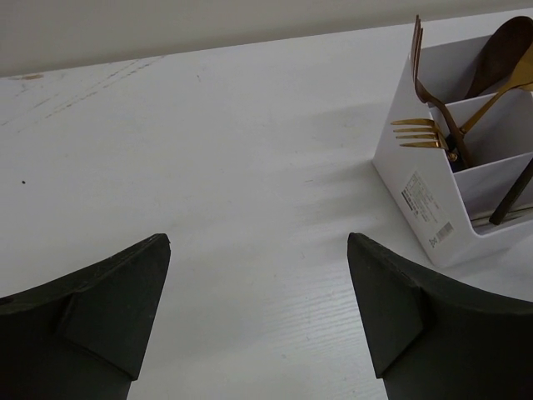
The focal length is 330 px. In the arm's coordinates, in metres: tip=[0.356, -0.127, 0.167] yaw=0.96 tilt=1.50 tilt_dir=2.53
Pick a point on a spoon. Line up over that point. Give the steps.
Spoon: pixel (500, 54)
Spot straight below the gripper: (264, 329)
Gap right in the picture ≈ 0.200 m
Gap up in the picture ≈ 0.184 m
Picture right, in the arm's axes = (cos(yaw), sin(yaw)) = (cos(0.96), sin(0.96)) = (0.574, 0.819)
Picture up, in the arm's axes = (-sin(yaw), cos(yaw)) = (-0.819, 0.574)
Move = gap right × picture right + gap up × picture up = 0.200 × (0.574, 0.819) + 0.184 × (-0.819, 0.574) = (-0.036, 0.269) m
Target = tip + move = (0.356, -0.127) + (-0.036, 0.269) = (0.320, 0.142) m
Length of the move = √((-0.036)² + 0.269²) = 0.271 m
Already lined up (within 0.02 m)? 0.271 ≥ 0.02, so no
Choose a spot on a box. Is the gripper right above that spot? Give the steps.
Box: pixel (439, 199)
Spot straight below the gripper: (264, 329)
Gap right in the picture ≈ 0.147 m
Gap up in the picture ≈ 0.086 m
Picture right, in the arm's axes = (cos(yaw), sin(yaw)) = (cos(0.96), sin(0.96)) = (0.574, 0.819)
Picture up, in the arm's axes = (-sin(yaw), cos(yaw)) = (-0.819, 0.574)
Move = gap right × picture right + gap up × picture up = 0.147 × (0.574, 0.819) + 0.086 × (-0.819, 0.574) = (0.014, 0.170) m
Target = tip + move = (0.356, -0.127) + (0.014, 0.170) = (0.370, 0.043) m
Length of the move = √(0.014² + 0.170²) = 0.171 m
Lined up (within 0.02 m)? 0.171 ≥ 0.02, so no
